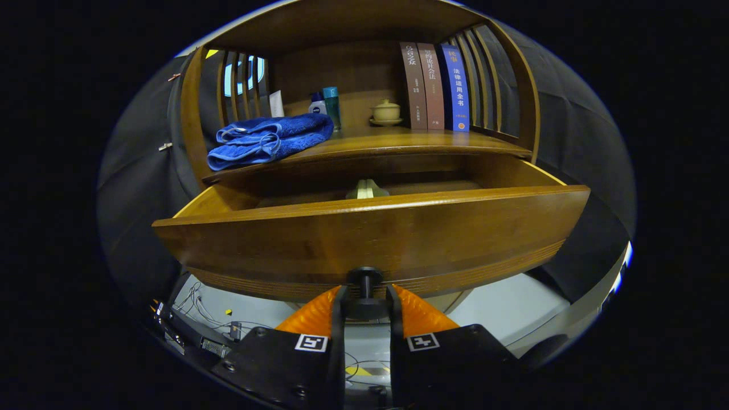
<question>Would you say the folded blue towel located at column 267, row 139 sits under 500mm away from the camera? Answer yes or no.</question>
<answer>yes</answer>
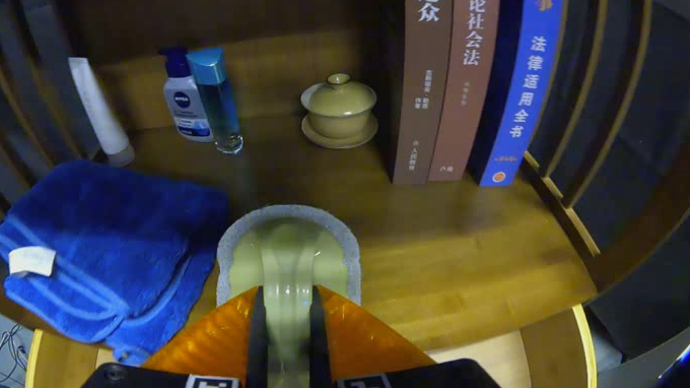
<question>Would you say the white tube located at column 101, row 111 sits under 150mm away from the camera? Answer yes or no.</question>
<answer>no</answer>
